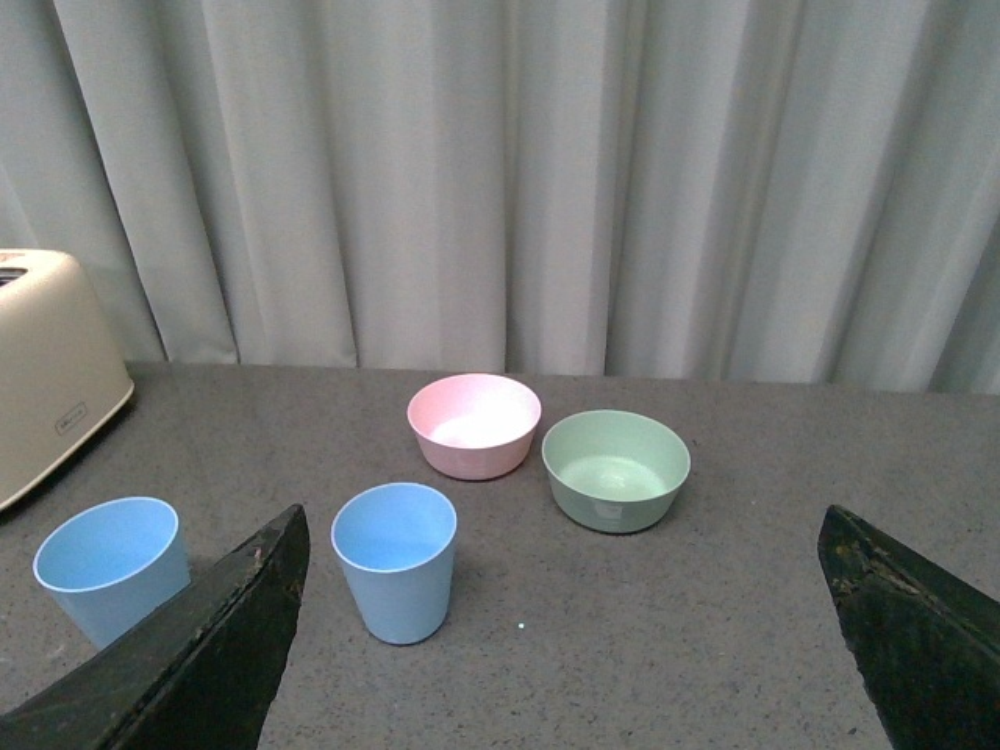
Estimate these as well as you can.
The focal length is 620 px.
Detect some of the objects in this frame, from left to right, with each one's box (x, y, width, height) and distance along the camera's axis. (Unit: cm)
- cream toaster: [0, 250, 134, 259], 55.9 cm
- gray curtain: [0, 0, 1000, 394], 61.6 cm
- blue plastic cup: [33, 497, 156, 151], 40.2 cm
- blue plastic cup: [331, 483, 127, 162], 42.8 cm
- pink bowl: [408, 373, 133, 107], 62.0 cm
- green bowl: [542, 409, 149, 124], 55.5 cm

